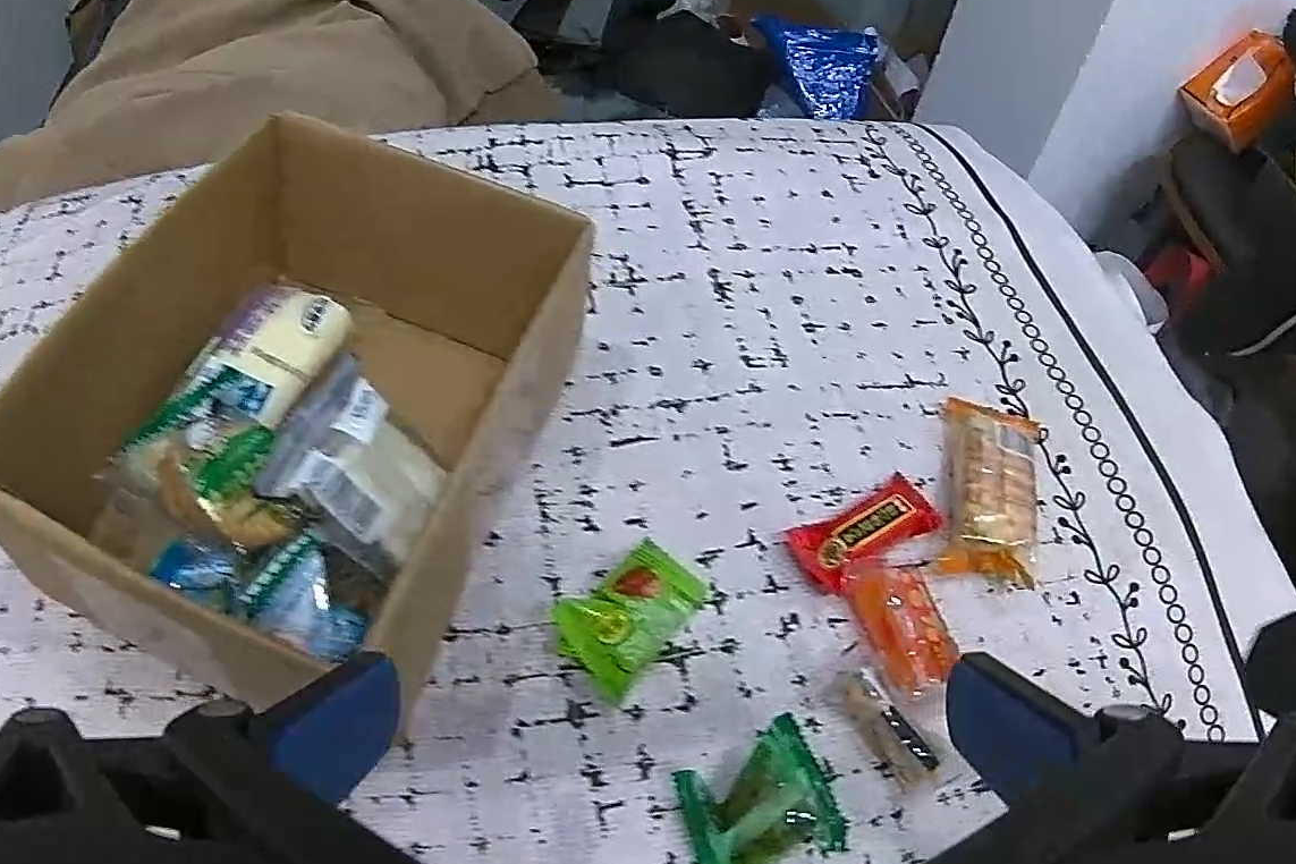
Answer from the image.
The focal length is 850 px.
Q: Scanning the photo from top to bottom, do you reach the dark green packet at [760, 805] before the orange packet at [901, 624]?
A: no
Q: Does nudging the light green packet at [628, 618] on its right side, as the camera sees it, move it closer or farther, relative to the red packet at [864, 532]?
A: farther
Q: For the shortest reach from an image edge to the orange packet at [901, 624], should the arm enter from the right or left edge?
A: right
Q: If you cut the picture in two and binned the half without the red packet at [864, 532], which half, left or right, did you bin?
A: left
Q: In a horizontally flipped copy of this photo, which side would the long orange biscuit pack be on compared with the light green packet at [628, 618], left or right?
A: left
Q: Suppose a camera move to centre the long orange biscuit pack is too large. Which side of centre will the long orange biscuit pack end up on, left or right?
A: left
